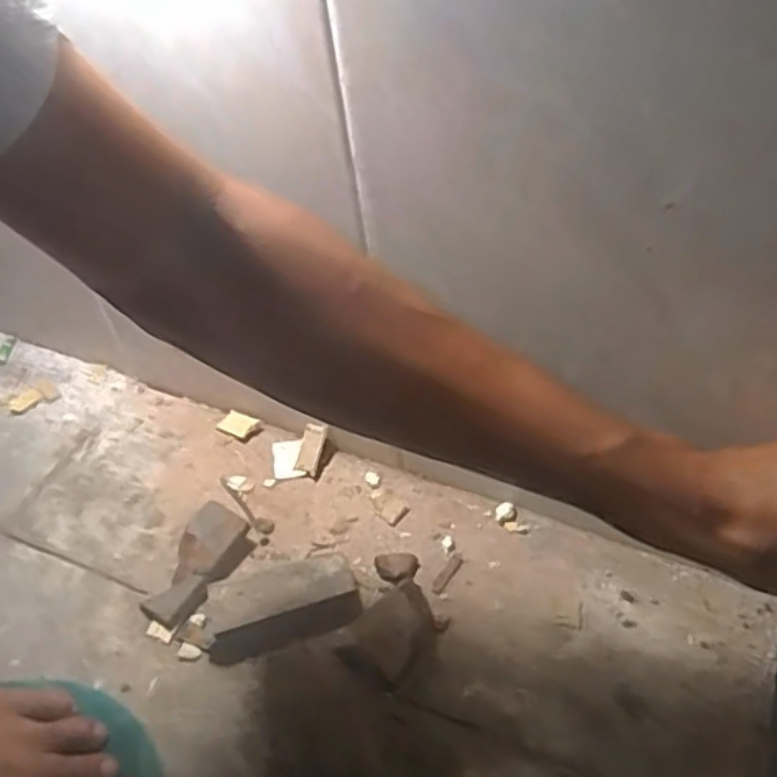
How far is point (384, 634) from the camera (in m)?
0.44
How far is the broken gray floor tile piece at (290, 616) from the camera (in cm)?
47.2
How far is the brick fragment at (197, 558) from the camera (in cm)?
49.5
